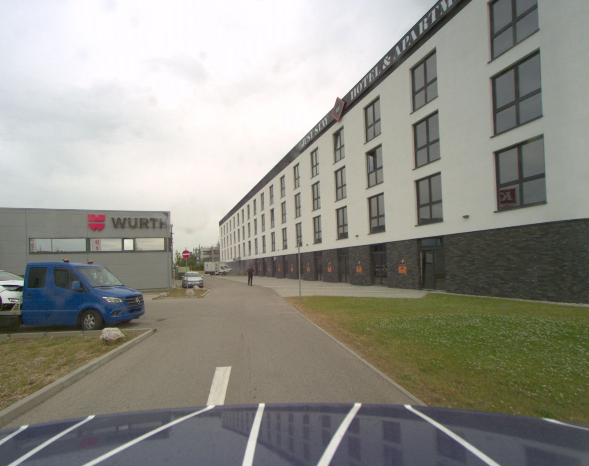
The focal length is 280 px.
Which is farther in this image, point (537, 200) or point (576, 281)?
point (537, 200)

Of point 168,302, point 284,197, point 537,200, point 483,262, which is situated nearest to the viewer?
point 537,200

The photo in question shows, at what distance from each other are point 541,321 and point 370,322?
429 cm

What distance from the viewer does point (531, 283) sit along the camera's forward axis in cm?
1175

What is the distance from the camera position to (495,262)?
42.5 ft

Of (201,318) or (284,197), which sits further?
(284,197)

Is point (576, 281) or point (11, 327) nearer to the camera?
point (11, 327)

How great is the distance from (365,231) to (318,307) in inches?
403

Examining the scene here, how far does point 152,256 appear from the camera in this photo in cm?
2231

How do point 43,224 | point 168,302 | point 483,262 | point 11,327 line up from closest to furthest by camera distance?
1. point 11,327
2. point 483,262
3. point 168,302
4. point 43,224

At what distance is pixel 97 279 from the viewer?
371 inches

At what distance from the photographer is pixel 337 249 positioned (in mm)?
24135

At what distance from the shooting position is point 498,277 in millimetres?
12828

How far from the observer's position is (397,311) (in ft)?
33.8

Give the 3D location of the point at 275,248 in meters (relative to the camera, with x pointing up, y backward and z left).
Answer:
(-2.12, -38.29, 2.87)

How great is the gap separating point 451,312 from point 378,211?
1094 centimetres

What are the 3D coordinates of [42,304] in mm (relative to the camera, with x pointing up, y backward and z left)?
(-2135, -7683, 7721)

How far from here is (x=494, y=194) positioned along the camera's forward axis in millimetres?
13252

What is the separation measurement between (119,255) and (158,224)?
392cm

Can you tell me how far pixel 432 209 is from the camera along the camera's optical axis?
1616 cm

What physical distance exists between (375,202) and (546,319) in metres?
13.2

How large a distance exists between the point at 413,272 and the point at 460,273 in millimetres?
2727

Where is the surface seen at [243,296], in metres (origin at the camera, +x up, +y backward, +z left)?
(-3.89, -16.84, 3.22)
